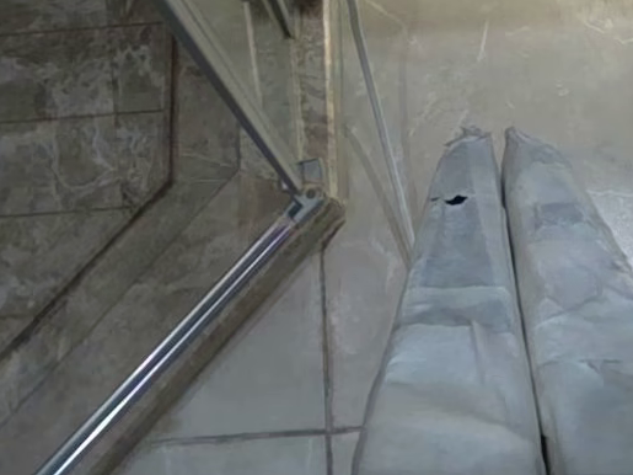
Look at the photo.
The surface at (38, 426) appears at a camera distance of 56.8 cm.
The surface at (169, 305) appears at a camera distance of 57.5 cm.
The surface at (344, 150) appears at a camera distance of 61.6 cm.
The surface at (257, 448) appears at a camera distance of 57.8 cm.
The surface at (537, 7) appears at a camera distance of 63.5 cm.
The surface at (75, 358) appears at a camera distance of 57.7 cm.
